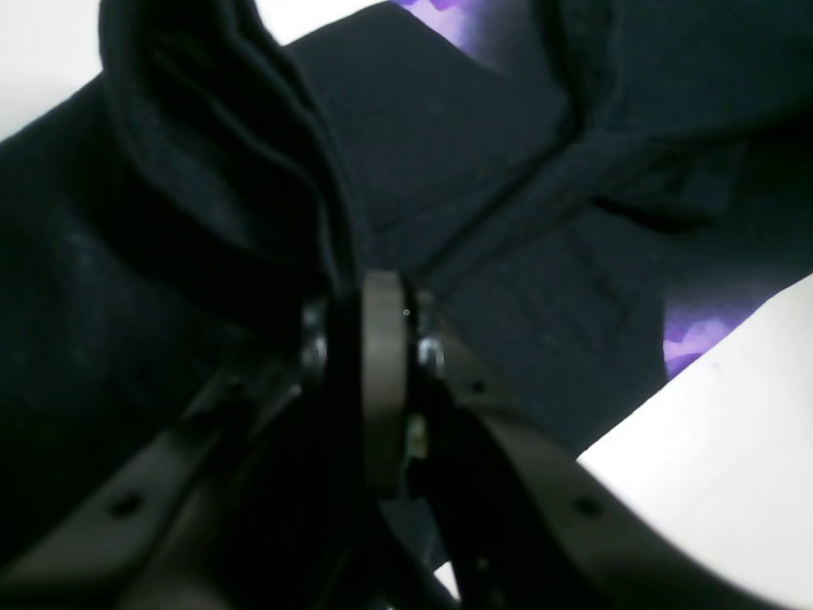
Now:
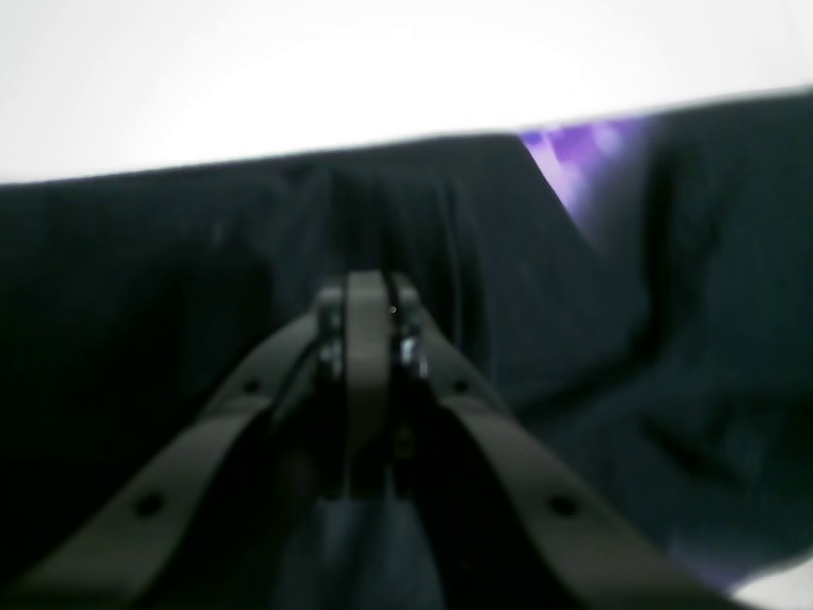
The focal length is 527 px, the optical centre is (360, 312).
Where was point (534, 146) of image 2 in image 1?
[411, 5]
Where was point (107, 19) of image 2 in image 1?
[21, 35]
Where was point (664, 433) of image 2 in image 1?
[633, 204]
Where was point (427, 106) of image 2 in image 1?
[308, 2]
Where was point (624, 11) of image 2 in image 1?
out of view
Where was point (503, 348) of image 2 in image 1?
[446, 177]
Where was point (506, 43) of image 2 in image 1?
out of view
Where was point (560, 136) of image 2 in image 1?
out of view
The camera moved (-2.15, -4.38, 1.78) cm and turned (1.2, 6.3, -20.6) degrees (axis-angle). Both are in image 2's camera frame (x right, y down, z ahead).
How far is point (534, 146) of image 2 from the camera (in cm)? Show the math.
Same point in image 1: (411, 5)
Lens distortion: small
Without the rotation = (411, 5) rotated by (-1.2, -6.3, 20.6) degrees = (454, 50)
Parallax in y = 50 - 146 = -96 px
Pixels from centre = 50 - 312 = -262 px
Depth = (focal length × move down - pixels from centre × move ahead) / parallax = (527 × (-4.38) - (-262) × 1.78) / (-96) = (-2308.26 - (-466.36)) / (-96) = -1841.9 / (-96) = 19.2 cm
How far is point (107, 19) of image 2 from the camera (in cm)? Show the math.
Same point in image 1: (21, 35)
Lens distortion: small
Without the rotation = (21, 35) rotated by (-1.2, -6.3, 20.6) degrees = (68, -87)
Parallax in y = -87 - 19 = -106 px
Pixels from centre = -87 - 312 = -399 px
Depth = (focal length × move down - pixels from centre × move ahead) / parallax = (527 × (-4.38) - (-399) × 1.78) / (-106) = (-2308.26 - (-710.22)) / (-106) = -1598.04 / (-106) = 15.1 cm
